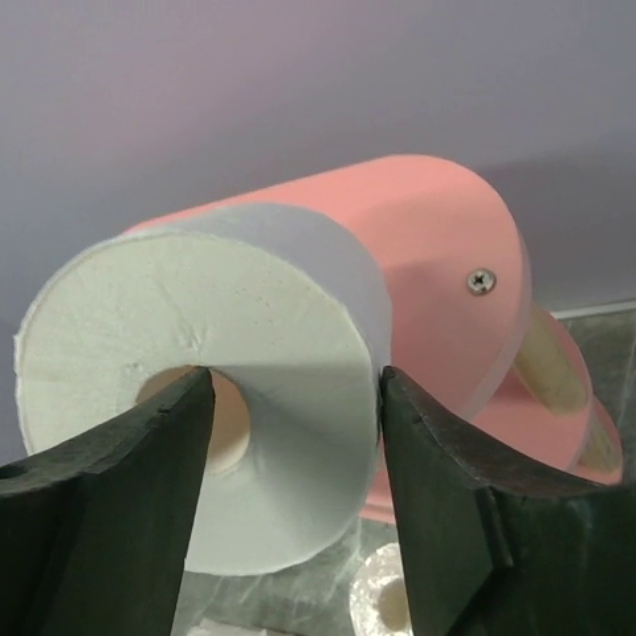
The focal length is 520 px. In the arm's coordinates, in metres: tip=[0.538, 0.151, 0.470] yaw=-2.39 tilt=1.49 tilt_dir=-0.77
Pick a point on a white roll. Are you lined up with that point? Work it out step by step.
White roll: pixel (264, 294)
Spot straight below the gripper: (295, 380)
Error right in the image: about 0.015 m, after correcting for the viewing angle (in raw pixels, the point is left of the landing spot)
Error up in the image: about 0.004 m
Image right, in the arm's axes = (cos(yaw), sin(yaw)) = (cos(-2.39), sin(-2.39)) = (-0.731, -0.683)
Image up, in the arm's axes = (-sin(yaw), cos(yaw)) = (0.683, -0.731)
Move = error right * image right + error up * image up = 0.015 * (-0.731, -0.683) + 0.004 * (0.683, -0.731) = (-0.008, -0.013) m
New position = tip + move = (0.538, 0.151) + (-0.008, -0.013) = (0.530, 0.138) m
Distance to move = sqrt((-0.008)^2 + (-0.013)^2) = 0.015 m
Lined up (within 0.02 m)? 0.015 < 0.02, so yes
